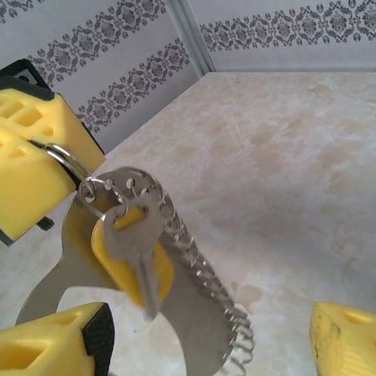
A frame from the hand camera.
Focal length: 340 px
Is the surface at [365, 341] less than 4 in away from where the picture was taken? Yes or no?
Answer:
Yes.
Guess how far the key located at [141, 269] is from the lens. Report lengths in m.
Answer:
0.13 m.
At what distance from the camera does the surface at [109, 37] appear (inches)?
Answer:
30 in.
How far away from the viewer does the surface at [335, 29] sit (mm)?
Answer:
577 mm.
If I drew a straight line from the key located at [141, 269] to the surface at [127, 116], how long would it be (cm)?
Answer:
74 cm.
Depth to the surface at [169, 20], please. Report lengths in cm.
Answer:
83 cm.
